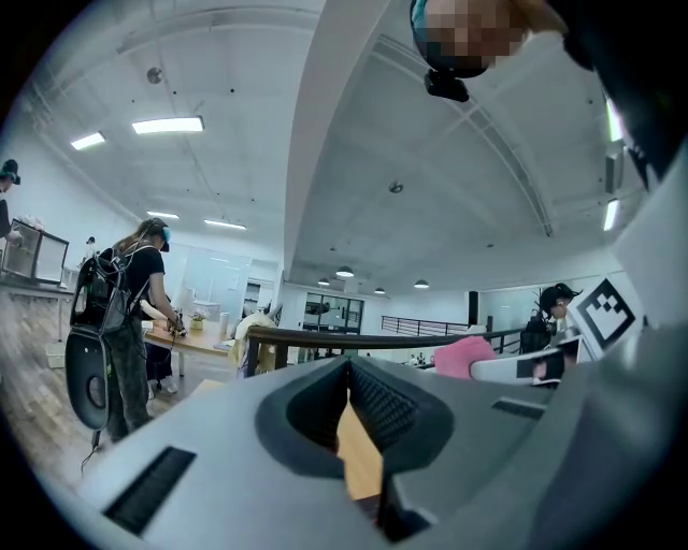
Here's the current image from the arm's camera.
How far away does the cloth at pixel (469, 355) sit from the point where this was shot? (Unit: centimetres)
16.0 centimetres

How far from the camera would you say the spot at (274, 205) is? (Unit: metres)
3.871 metres

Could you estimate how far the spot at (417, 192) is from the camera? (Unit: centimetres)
269.5 centimetres

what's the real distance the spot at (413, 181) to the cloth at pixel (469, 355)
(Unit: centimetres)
307.3 centimetres

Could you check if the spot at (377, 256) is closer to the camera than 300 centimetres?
no

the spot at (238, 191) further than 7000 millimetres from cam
no

